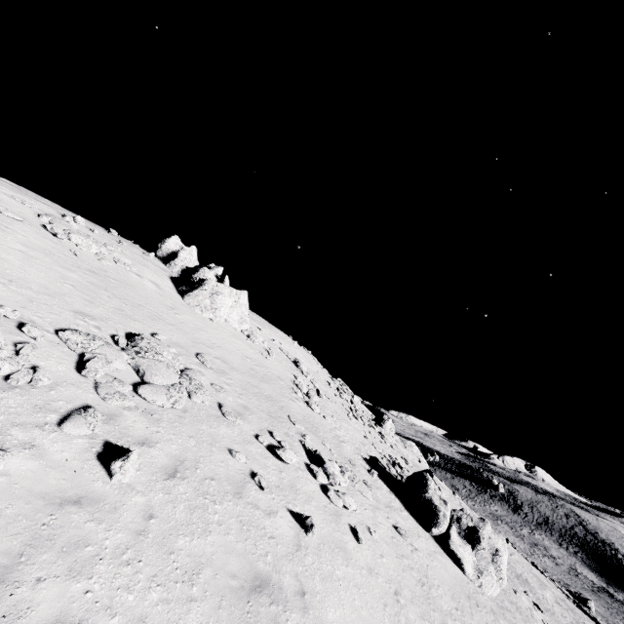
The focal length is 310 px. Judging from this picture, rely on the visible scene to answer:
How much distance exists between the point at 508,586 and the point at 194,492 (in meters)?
22.7

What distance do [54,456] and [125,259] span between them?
16.1 m

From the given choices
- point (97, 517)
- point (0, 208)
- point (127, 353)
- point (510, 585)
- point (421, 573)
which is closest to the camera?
point (97, 517)

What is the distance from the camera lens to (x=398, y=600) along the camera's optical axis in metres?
10.0

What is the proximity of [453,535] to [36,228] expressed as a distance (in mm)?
27043

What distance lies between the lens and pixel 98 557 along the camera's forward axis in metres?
5.38

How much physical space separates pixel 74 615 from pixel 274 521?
545cm

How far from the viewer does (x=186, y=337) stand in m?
16.4

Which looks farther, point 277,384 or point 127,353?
point 277,384

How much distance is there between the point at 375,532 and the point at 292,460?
177 inches

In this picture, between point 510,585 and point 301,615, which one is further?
point 510,585

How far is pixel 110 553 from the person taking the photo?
555cm

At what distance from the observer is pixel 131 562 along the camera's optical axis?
564cm

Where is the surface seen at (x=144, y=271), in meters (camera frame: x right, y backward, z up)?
(-11.29, -21.06, 2.73)

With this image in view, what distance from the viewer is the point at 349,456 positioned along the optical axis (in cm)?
1883

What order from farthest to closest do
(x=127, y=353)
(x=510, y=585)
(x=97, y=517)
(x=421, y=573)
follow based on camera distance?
1. (x=510, y=585)
2. (x=421, y=573)
3. (x=127, y=353)
4. (x=97, y=517)

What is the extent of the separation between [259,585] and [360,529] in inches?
255

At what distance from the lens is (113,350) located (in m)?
10.5

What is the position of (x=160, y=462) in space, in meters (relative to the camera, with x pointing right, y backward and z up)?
(-3.93, -8.09, -3.90)

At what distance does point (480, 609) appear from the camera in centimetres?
1328

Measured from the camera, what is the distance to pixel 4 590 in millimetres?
4305

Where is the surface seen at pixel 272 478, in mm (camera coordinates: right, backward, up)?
(-1387, -10961, -5840)

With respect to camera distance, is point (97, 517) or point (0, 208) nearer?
point (97, 517)
